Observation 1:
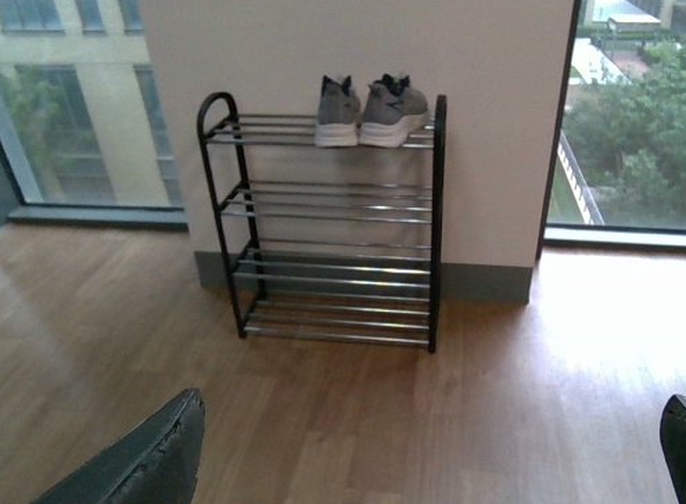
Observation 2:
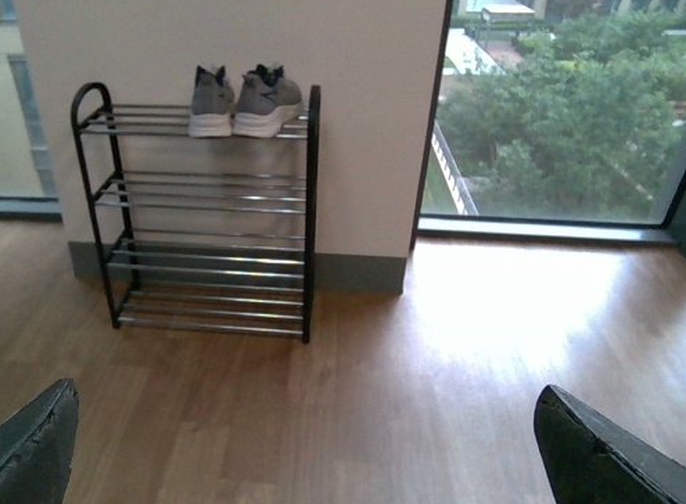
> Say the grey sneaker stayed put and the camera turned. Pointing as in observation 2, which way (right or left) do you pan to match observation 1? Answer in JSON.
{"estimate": "left"}
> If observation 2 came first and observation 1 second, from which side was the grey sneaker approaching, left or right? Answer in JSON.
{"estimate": "left"}
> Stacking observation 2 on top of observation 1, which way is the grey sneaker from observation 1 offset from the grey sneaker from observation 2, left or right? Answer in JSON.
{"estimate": "right"}
